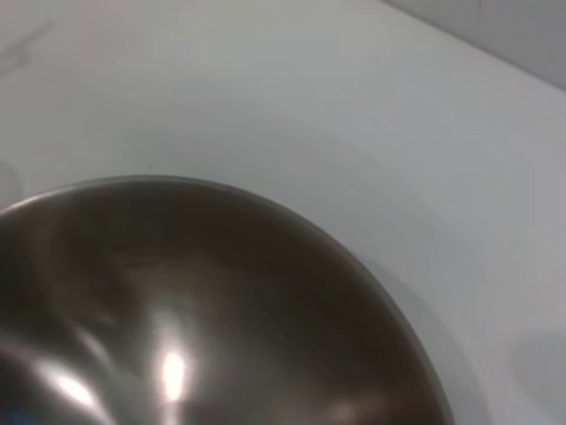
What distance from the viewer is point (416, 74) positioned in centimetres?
34.1

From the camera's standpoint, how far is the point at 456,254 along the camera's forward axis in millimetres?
282

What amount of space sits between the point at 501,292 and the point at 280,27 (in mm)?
221

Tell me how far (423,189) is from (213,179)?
0.119 meters

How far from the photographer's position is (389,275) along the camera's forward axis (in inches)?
10.93

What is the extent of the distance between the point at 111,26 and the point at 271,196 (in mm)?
177

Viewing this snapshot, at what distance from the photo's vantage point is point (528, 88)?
333mm

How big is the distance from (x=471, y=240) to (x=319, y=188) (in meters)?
0.086

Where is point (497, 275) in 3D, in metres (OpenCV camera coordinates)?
(0.107, 0.032, 0.276)

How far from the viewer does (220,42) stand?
1.178 feet

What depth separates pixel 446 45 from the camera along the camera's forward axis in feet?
1.153

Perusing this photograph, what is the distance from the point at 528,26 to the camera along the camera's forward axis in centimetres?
32.5

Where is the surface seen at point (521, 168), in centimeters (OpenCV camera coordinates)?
(13.1, -2.6, 30.6)

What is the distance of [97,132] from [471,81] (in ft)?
0.763

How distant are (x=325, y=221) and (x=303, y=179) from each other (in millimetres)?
30

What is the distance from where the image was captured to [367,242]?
0.287 m

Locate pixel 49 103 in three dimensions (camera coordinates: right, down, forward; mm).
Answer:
(-150, -69, 340)

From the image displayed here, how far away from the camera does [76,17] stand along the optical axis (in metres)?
0.375
